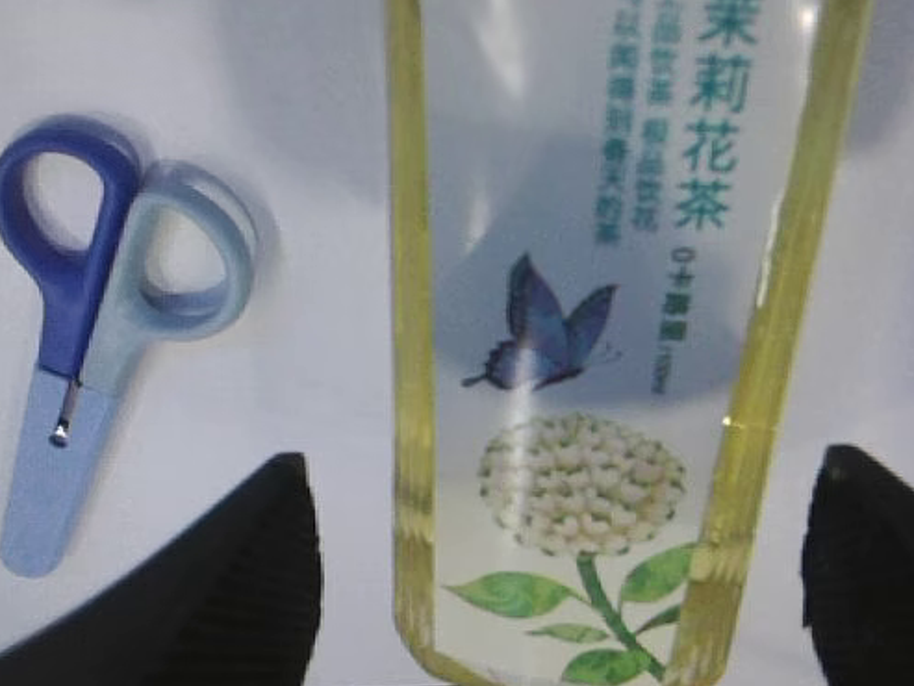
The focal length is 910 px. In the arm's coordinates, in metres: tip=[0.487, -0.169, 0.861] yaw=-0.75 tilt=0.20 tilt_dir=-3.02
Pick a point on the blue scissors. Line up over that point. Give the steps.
Blue scissors: at (106, 314)
Spot straight below the gripper: (558, 460)
Offset right in the image ≈ -0.098 m
Offset up in the image ≈ -0.020 m (measured in the arm's xy plane; from this camera angle, the point appears above the landing spot)
Image right, in the arm's axes = (cos(yaw), sin(yaw)) = (cos(-0.75), sin(-0.75)) = (0.732, -0.682)
Image up, in the arm's axes = (-sin(yaw), cos(yaw)) = (0.682, 0.732)
Move = offset right × image right + offset up × image up = -0.098 × (0.732, -0.682) + (-0.020) × (0.682, 0.732) = (-0.085, 0.052) m
Goal = tip + move = (0.487, -0.169) + (-0.085, 0.052) = (0.402, -0.117) m
Distance to move = √((-0.085)² + 0.052²) = 0.100 m
Lined up to begin with (within 0.02 m)? 0.100 ≥ 0.02, so no
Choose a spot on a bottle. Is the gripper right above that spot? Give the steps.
Bottle: at (625, 50)
Spot straight below the gripper: (558, 460)
Offset right in the image ≈ 0.006 m
Offset up in the image ≈ 0.055 m
Image right, in the arm's axes = (cos(yaw), sin(yaw)) = (cos(-0.75), sin(-0.75)) = (0.732, -0.682)
Image up, in the arm's axes = (-sin(yaw), cos(yaw)) = (0.682, 0.732)
Move = offset right × image right + offset up × image up = 0.006 × (0.732, -0.682) + 0.055 × (0.682, 0.732) = (0.042, 0.036) m
Goal = tip + move = (0.487, -0.169) + (0.042, 0.036) = (0.529, -0.133) m
Distance to move = √(0.042² + 0.036²) = 0.055 m
Lined up (within 0.02 m)? 0.055 ≥ 0.02, so no
